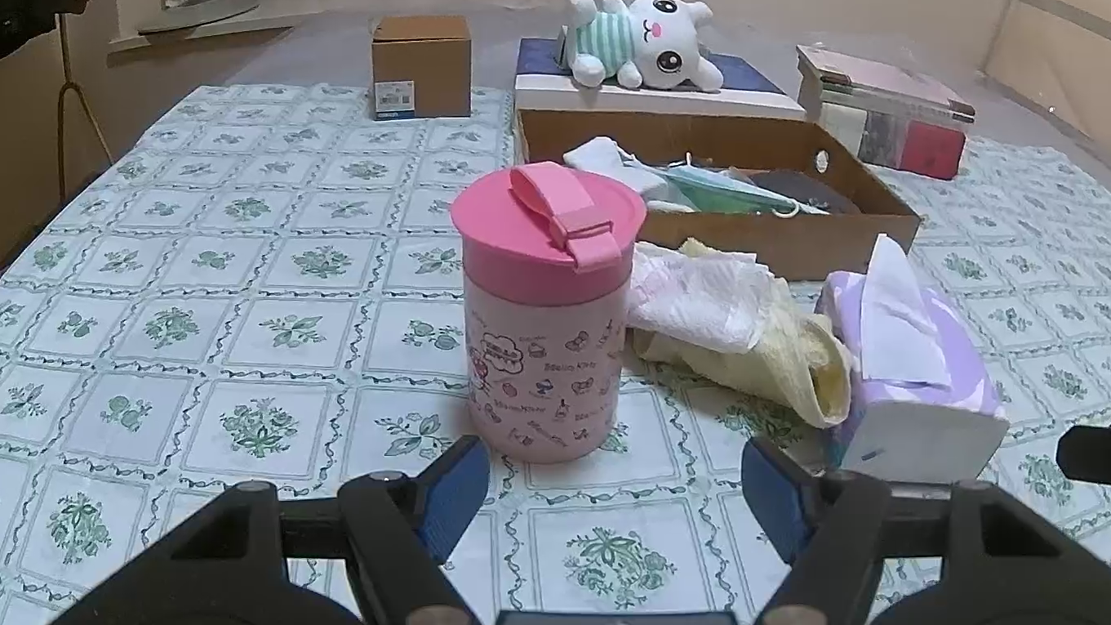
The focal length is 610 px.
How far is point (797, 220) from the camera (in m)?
0.452
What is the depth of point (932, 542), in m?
0.082
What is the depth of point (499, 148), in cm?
65.1
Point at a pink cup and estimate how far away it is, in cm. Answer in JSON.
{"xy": [549, 233], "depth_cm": 26.1}
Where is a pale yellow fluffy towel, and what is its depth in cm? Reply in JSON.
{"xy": [798, 366], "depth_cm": 32.4}
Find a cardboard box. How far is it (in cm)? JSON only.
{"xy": [422, 52], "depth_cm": 65.7}
